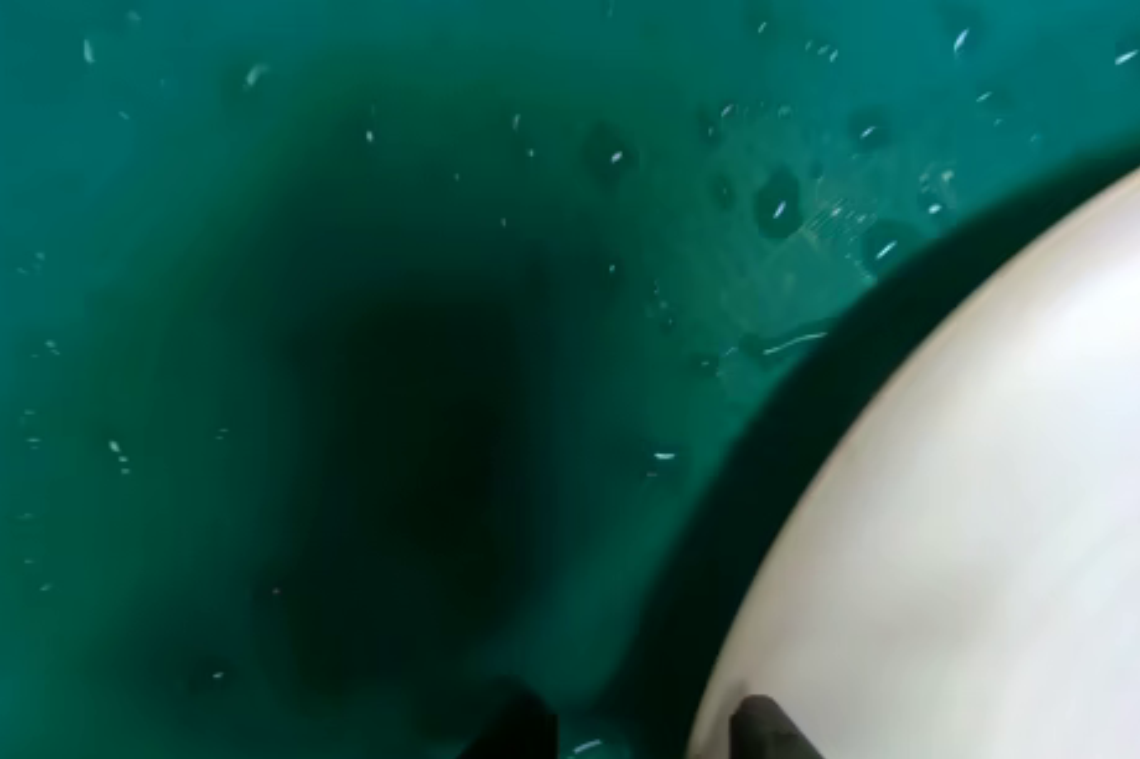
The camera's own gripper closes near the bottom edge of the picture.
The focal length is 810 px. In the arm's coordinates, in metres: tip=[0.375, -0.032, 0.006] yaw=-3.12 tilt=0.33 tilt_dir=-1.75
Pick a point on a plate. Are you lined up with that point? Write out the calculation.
Plate: at (1136, 497)
Going straight down, the gripper lands at: (632, 701)
Error right in the picture ≈ 0.070 m
Error up in the picture ≈ 0.026 m
Picture right, in the arm's axes = (cos(yaw), sin(yaw)) = (cos(-3.12), sin(-3.12)) = (-1.000, -0.022)
Picture up, in the arm's axes = (-sin(yaw), cos(yaw)) = (0.022, -1.000)
Move = error right × picture right + error up × picture up = 0.070 × (-1.000, -0.022) + 0.026 × (0.022, -1.000) = (-0.069, -0.028) m
Goal = tip + move = (0.375, -0.032) + (-0.069, -0.028) = (0.306, -0.060) m
Length of the move = √((-0.069)² + (-0.028)²) = 0.074 m
Lined up (within 0.02 m)? 0.074 ≥ 0.02, so no
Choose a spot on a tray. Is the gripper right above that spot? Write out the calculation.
Tray: at (219, 373)
Going straight down, the gripper lands at: (632, 701)
Error right in the picture ≈ -0.049 m
Error up in the picture ≈ 0.042 m
Picture right, in the arm's axes = (cos(yaw), sin(yaw)) = (cos(-3.12), sin(-3.12)) = (-1.000, -0.022)
Picture up, in the arm's axes = (-sin(yaw), cos(yaw)) = (0.022, -1.000)
Move = error right × picture right + error up × picture up = -0.049 × (-1.000, -0.022) + 0.042 × (0.022, -1.000) = (0.050, -0.041) m
Goal = tip + move = (0.375, -0.032) + (0.050, -0.041) = (0.425, -0.073) m
Length of the move = √(0.050² + (-0.041)²) = 0.065 m
Lined up (within 0.02 m)? 0.065 ≥ 0.02, so no
